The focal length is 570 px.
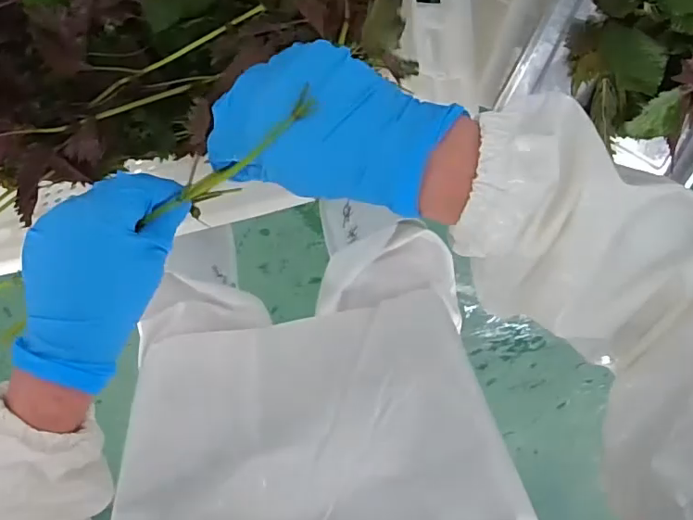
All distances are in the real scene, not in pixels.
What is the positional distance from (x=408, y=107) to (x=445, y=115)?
0.81 inches

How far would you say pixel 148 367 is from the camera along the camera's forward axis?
1.990 feet

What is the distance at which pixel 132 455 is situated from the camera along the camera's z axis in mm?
512

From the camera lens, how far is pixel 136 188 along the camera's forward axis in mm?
292

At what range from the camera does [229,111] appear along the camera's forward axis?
30.3cm

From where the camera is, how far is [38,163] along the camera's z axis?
0.53m

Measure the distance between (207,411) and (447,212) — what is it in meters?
0.34

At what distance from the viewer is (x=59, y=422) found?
258mm

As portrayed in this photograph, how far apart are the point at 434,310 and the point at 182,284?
294 mm

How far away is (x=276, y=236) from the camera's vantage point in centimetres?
106.1

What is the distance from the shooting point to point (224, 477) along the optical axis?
472 millimetres

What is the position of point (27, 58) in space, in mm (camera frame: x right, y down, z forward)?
(-314, -200, 479)

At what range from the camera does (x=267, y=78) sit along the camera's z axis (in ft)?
0.98

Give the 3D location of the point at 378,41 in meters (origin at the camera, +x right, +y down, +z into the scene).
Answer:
(0.028, -0.152, 0.386)

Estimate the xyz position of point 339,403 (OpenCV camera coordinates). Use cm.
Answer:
(-0.1, 13.4, 52.7)
